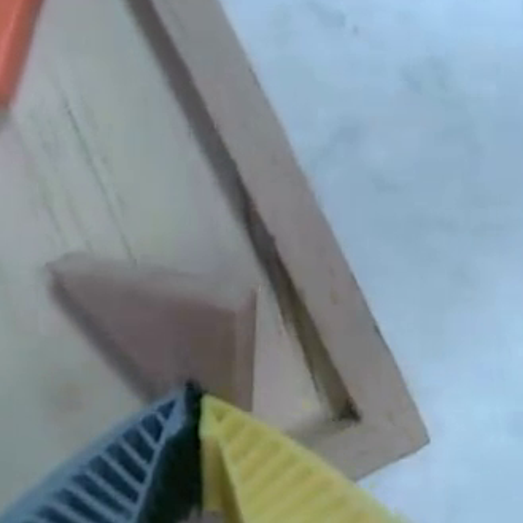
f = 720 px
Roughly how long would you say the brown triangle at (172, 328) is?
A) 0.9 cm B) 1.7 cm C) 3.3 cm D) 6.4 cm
C) 3.3 cm
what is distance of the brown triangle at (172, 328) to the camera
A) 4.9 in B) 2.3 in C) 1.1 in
A) 4.9 in
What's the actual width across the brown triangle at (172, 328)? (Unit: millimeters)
23 mm
